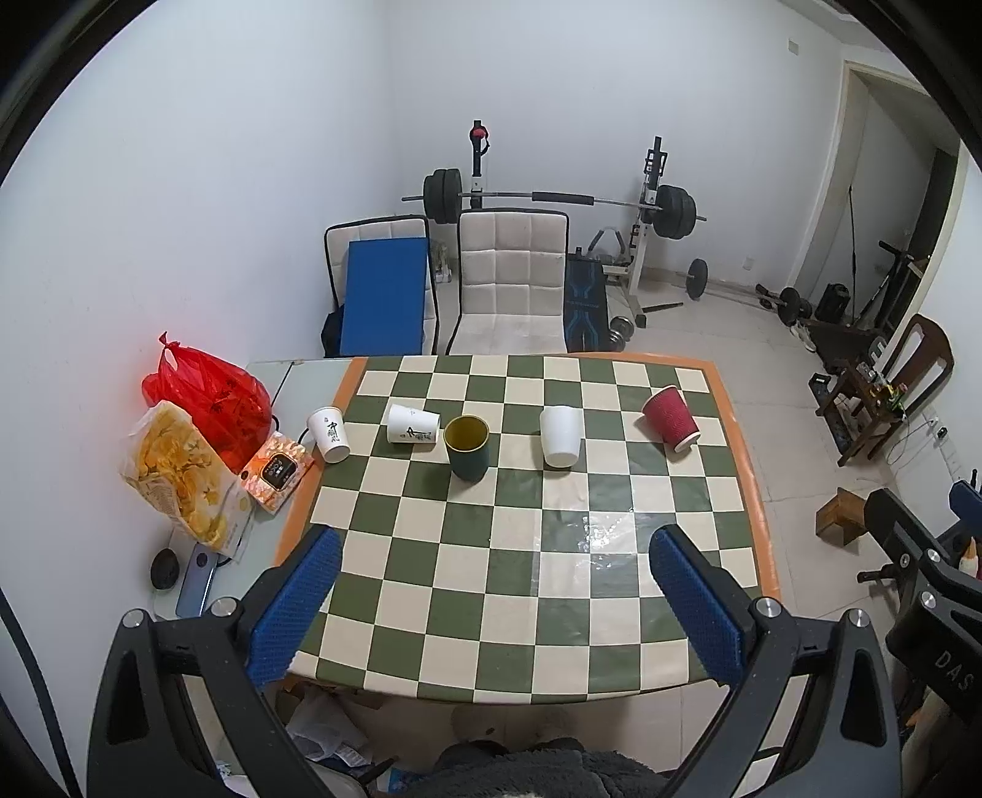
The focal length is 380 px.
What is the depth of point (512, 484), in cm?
64.0
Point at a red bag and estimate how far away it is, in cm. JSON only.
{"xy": [226, 402], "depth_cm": 59.9}
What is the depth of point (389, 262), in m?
1.204
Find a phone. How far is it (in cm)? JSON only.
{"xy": [202, 561], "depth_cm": 51.3}
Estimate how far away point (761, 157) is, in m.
1.564
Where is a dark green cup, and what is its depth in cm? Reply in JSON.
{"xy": [465, 436], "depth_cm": 61.3}
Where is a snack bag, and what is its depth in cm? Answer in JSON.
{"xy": [172, 466], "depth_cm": 39.8}
